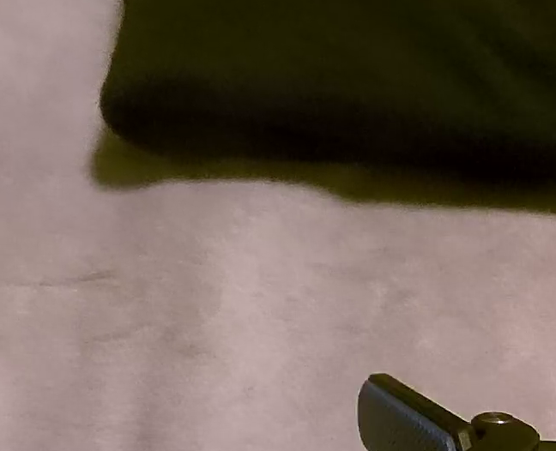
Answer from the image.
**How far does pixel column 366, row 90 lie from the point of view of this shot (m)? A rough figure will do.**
about 0.27 m

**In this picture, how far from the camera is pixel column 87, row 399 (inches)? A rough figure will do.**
about 9 in

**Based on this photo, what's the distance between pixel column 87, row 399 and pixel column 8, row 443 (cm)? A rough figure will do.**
about 3 cm

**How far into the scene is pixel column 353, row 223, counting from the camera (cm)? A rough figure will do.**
about 28 cm

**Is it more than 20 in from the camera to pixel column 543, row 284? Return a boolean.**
false

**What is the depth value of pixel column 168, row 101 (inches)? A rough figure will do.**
about 10 in

